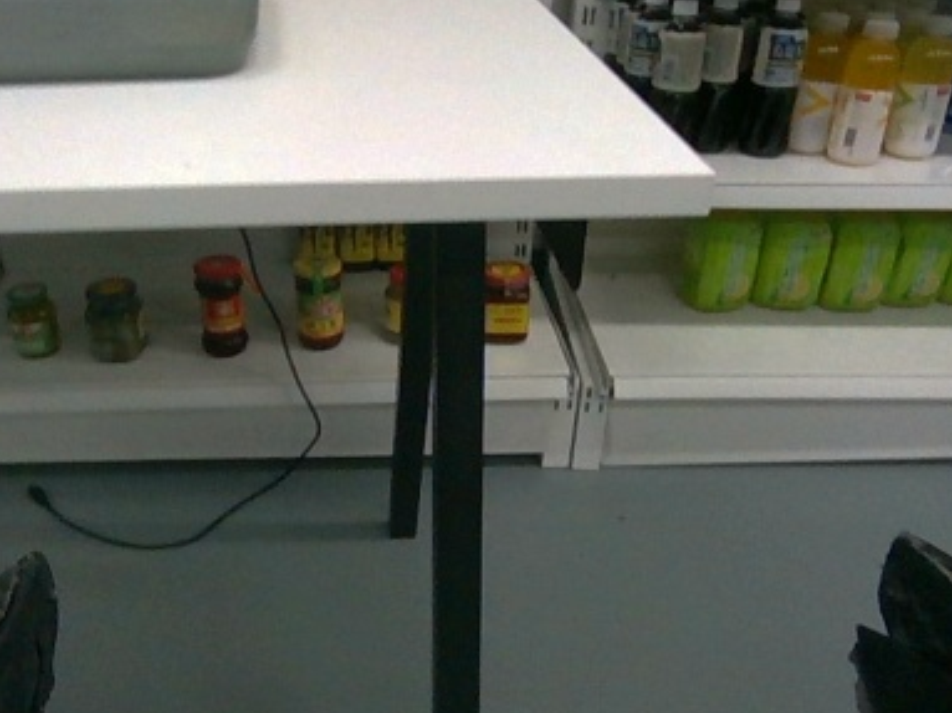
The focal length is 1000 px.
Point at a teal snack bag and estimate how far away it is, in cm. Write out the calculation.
Location: (866, 239)
Endpoints: (832, 256), (891, 268)
Apparent size = sqrt((891 - 832)^2 + (268 - 256)^2) = 60 px
True size ≈ 9.2 cm
Distance = focal length * true size / apparent size = 1000 * 9.2 / 60 = 153.3 cm
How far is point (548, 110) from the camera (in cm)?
56.5
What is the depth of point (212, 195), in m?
0.46
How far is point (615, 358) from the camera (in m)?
1.42
